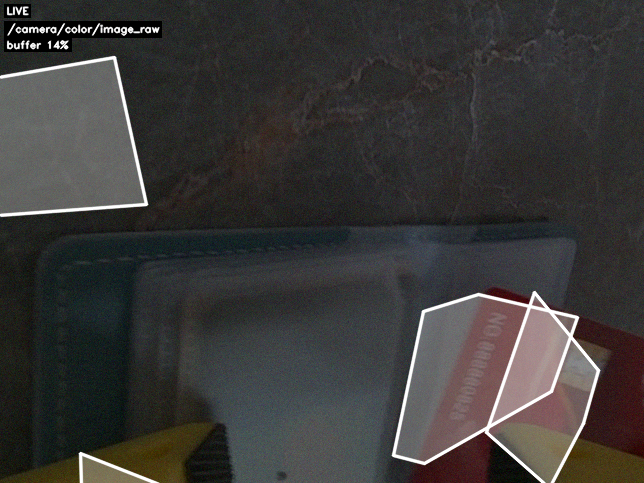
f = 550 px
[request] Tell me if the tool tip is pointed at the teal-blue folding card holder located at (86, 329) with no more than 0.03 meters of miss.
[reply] No.
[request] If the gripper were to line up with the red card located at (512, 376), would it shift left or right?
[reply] right
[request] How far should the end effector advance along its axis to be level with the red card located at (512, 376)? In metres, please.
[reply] 0.026
